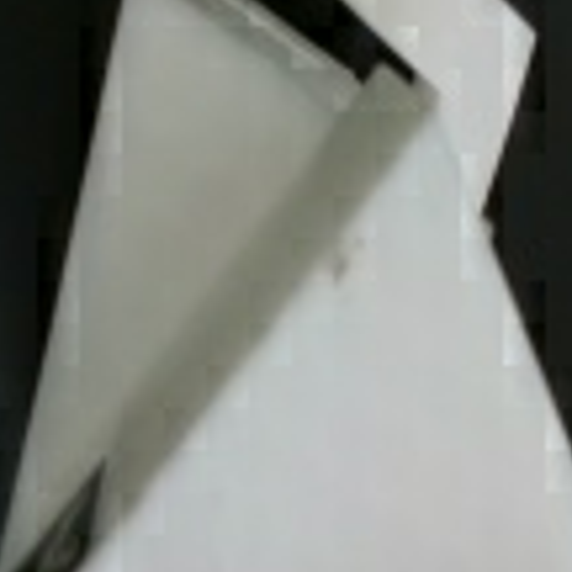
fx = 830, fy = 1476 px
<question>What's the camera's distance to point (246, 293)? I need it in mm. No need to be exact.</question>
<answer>106</answer>
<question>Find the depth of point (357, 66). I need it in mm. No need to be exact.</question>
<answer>254</answer>
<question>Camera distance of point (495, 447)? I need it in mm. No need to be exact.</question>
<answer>93</answer>
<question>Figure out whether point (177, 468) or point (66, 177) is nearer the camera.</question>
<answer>point (177, 468)</answer>
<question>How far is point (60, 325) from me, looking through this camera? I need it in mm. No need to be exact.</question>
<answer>117</answer>
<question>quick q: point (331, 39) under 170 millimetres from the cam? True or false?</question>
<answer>false</answer>
